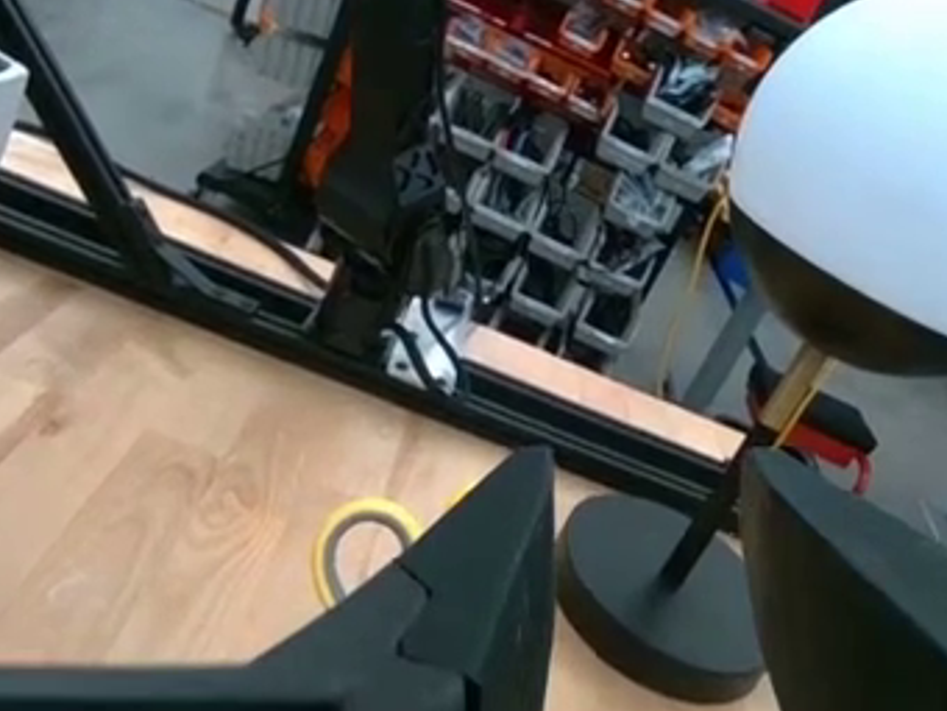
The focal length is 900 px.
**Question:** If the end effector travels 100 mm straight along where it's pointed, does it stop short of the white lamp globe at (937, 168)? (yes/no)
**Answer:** yes

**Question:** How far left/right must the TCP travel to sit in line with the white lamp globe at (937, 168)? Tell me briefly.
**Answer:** Around 159 mm right.

